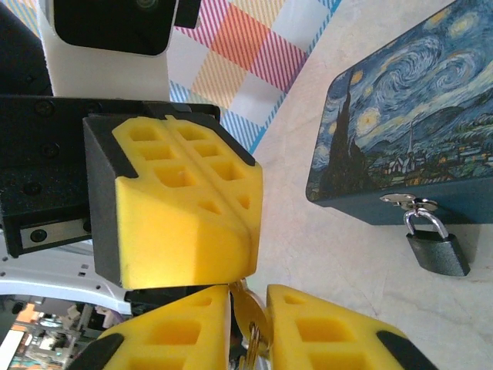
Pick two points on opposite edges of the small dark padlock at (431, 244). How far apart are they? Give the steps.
True size ≈ 3.0 cm
Endpoints: (414, 253), (453, 235)
Size in pixels = √((453 - 414)² + (253 - 235)²) = 43 px
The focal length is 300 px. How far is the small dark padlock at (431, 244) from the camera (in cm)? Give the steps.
Distance from the camera = focal length · true size / size in pixels = 300 · 3.0 / 43 = 20.9 cm
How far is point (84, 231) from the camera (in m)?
0.136
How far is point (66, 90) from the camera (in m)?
0.119
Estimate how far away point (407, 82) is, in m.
0.203
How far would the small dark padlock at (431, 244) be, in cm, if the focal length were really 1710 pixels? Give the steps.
Distance from the camera = focal length · true size / size in pixels = 1710 · 3.0 / 43 = 119.3 cm
